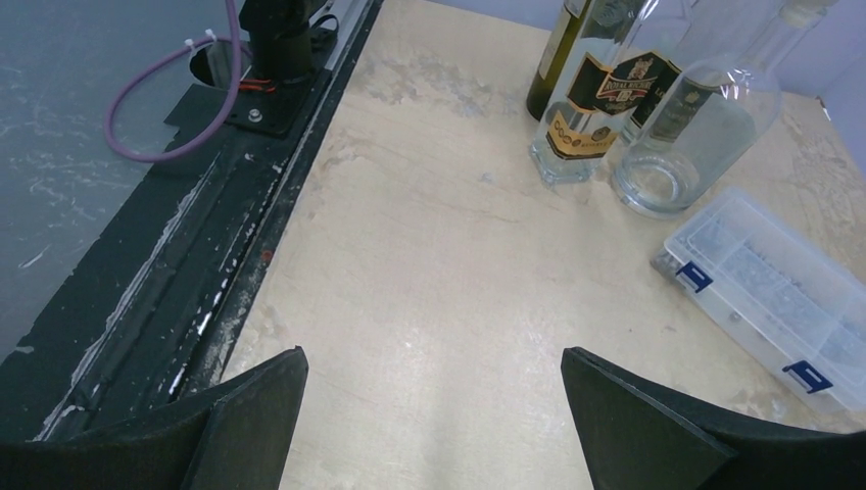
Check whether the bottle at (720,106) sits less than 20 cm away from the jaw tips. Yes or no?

no

